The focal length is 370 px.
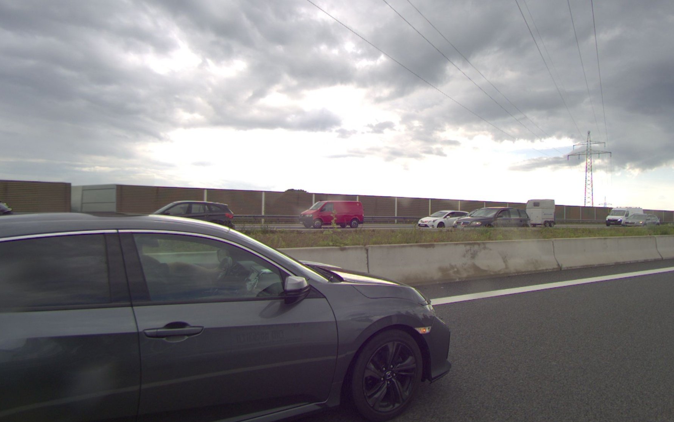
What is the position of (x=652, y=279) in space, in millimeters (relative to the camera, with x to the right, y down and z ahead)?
(7082, 1471, 8200)

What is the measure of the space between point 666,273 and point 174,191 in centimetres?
3061

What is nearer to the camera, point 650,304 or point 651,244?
point 650,304

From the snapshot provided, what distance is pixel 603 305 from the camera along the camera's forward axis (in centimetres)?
596

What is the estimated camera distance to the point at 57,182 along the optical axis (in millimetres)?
27209

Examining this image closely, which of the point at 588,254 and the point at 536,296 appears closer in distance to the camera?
the point at 536,296

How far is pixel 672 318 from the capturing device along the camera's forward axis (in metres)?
5.16

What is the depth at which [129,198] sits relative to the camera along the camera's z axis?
2928 cm

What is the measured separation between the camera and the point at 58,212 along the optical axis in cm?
2554

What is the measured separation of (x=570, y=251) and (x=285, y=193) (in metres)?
27.5

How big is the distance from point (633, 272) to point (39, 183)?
33.4 m

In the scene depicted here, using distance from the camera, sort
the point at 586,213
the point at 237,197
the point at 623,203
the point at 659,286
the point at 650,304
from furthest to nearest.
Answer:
the point at 586,213 → the point at 623,203 → the point at 237,197 → the point at 659,286 → the point at 650,304

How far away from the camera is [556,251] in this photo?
10.1 metres

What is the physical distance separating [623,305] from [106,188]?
1245 inches

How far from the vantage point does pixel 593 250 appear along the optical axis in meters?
11.1

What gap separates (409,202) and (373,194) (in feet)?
16.7

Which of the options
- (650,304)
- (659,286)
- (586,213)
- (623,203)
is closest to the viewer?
(650,304)

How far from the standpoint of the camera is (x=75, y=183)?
27711 mm

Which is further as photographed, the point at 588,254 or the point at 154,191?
the point at 154,191

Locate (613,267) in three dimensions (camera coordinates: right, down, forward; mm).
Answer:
(7376, 1442, 9773)

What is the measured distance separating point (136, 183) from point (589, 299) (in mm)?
30822

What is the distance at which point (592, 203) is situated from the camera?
64.7 m

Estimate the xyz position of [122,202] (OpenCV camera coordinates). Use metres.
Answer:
(-16.35, -0.62, 29.11)
